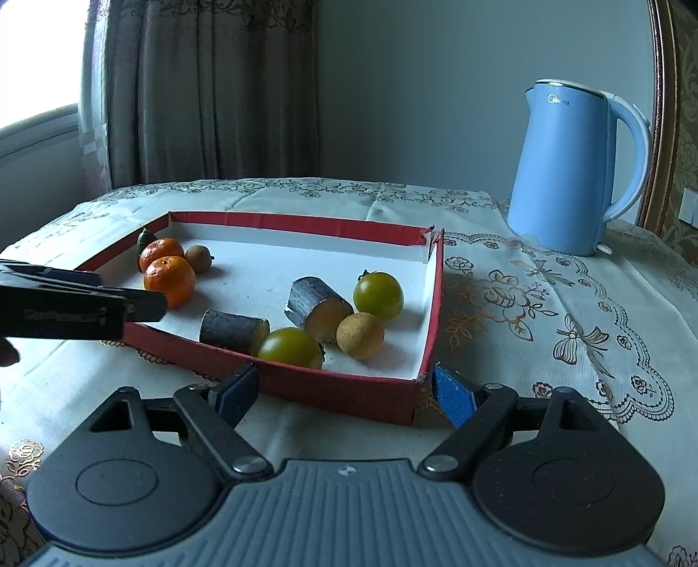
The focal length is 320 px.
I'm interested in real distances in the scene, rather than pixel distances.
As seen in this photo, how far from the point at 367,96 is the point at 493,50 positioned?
51.3 cm

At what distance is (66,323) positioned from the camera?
10.7cm

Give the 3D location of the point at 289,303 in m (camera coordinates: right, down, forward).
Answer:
(-0.037, 0.008, 0.214)

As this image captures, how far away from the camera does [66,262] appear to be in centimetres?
32.1

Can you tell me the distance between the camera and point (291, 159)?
4.147 ft

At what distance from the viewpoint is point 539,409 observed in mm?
80

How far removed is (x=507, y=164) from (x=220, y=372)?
3.669ft

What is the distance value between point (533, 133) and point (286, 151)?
1058mm

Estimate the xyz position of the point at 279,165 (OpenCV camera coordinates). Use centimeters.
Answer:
(-26.6, -50.0, 122.8)

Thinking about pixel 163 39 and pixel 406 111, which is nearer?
pixel 163 39

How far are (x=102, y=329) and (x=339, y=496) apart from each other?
13.6cm

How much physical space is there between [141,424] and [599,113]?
0.50 meters

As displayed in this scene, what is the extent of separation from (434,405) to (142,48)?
3.371 ft

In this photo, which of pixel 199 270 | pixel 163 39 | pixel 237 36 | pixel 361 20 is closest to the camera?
pixel 199 270

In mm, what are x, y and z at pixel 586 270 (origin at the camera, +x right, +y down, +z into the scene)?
(296, -25, 323)

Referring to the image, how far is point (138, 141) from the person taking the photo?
2.337 feet

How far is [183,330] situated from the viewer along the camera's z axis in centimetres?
22.1

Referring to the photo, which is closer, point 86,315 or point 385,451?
point 86,315

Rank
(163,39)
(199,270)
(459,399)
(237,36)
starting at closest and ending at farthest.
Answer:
(459,399) < (199,270) < (163,39) < (237,36)

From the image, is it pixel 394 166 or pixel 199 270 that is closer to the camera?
pixel 199 270

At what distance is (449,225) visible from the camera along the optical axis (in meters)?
0.42

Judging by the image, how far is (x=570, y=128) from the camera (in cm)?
30.2

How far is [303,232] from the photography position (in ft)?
1.08
